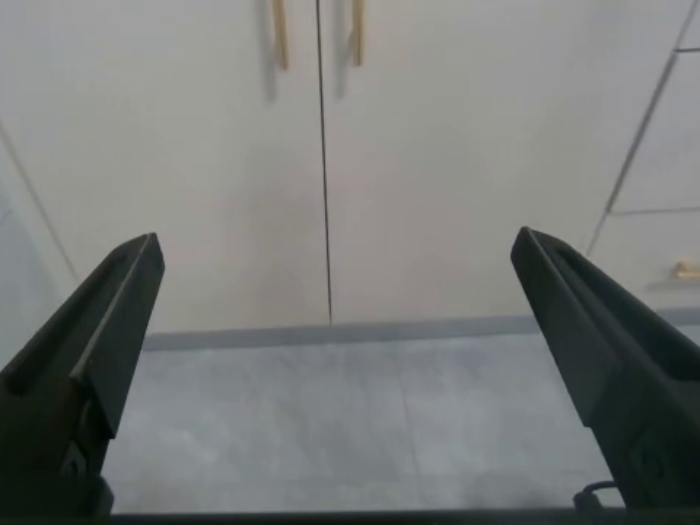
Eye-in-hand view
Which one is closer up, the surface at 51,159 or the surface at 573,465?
the surface at 51,159
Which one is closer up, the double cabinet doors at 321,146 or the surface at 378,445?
the double cabinet doors at 321,146
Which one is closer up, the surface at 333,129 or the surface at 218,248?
the surface at 333,129
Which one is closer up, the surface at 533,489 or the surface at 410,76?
the surface at 410,76
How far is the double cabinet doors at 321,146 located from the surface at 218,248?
~20.3 cm
